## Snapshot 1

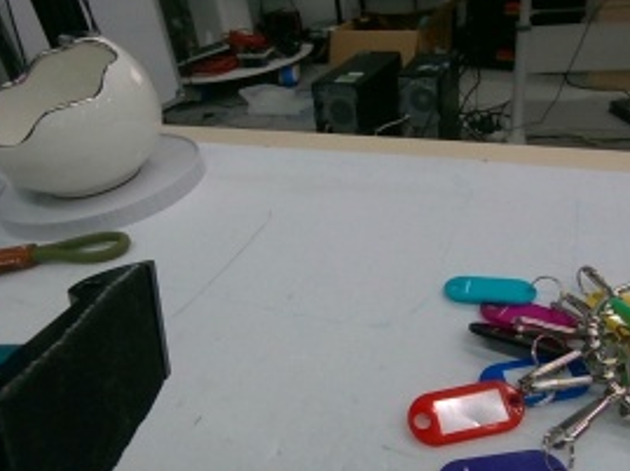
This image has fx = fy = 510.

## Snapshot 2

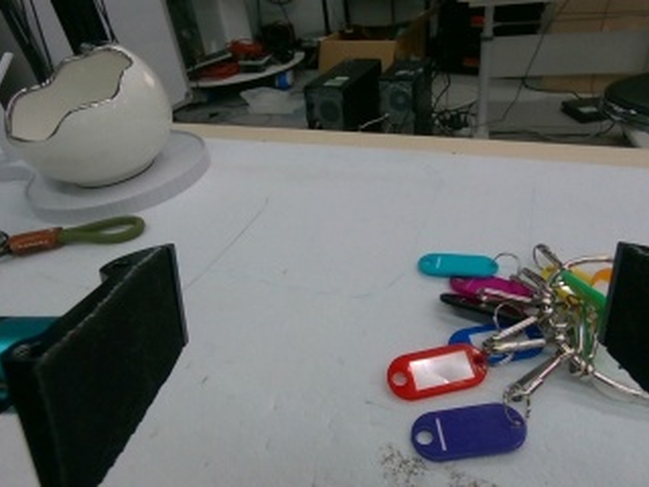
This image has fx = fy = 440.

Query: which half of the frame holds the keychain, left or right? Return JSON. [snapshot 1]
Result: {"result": "left"}
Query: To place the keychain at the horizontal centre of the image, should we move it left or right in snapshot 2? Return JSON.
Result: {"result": "right"}
